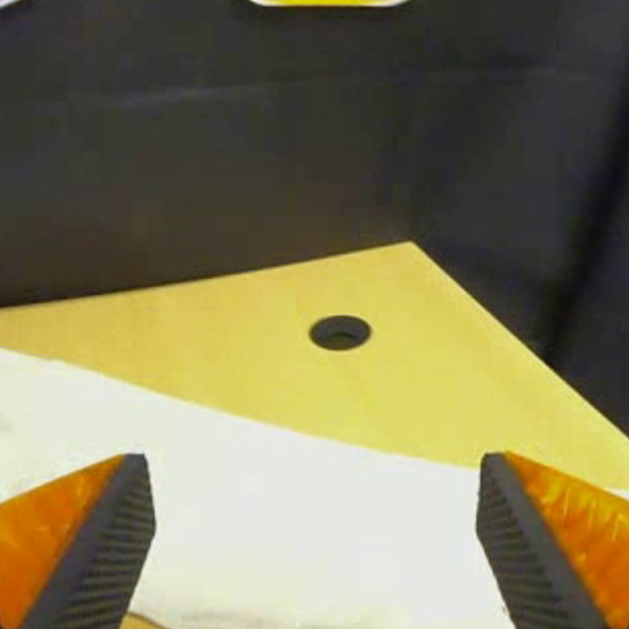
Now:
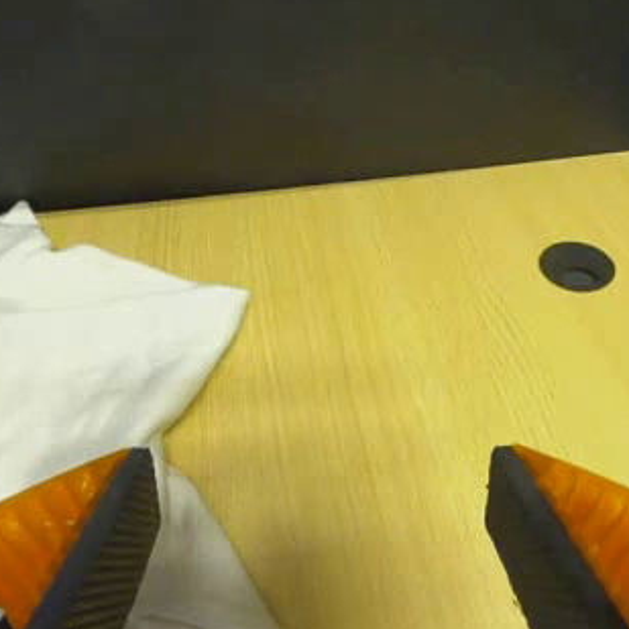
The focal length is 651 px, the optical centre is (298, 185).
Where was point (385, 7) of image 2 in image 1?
[162, 143]
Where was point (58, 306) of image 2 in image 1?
out of view
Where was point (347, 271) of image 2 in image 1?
[156, 349]
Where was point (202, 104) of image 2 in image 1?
[35, 225]
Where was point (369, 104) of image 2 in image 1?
[164, 219]
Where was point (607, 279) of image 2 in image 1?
[370, 339]
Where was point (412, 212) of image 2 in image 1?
[211, 304]
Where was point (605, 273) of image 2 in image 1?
[368, 335]
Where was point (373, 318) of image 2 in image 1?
[174, 380]
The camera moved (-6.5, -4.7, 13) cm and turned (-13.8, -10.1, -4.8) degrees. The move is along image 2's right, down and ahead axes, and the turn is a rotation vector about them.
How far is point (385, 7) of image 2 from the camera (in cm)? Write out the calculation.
Same point in image 1: (162, 143)
Lens distortion: too large to triangulate
Depth by eye ≈ 39.0 cm
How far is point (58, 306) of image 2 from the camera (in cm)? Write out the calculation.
Same point in image 1: out of view, so can't triangulate
Depth by eye ≈ 39.9 cm
